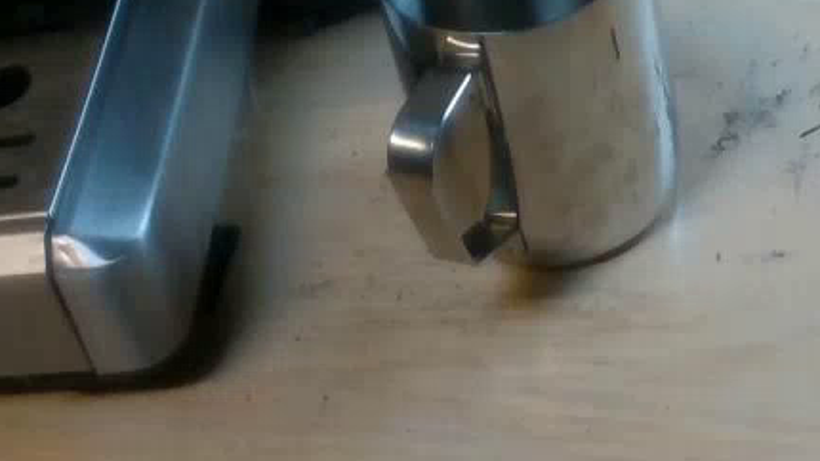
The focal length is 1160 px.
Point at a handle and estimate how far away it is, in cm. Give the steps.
Pixel: (451, 172)
Opposite edges: (419, 80), (478, 260)
Size in pixels = √((478 - 419)² + (260 - 80)²) = 189 px
True size ≈ 5.3 cm
Distance = focal length × true size / size in pixels = 1160 × 5.3 / 189 = 32.5 cm
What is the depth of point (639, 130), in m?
0.337
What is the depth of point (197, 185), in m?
0.346
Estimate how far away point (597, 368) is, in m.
0.341
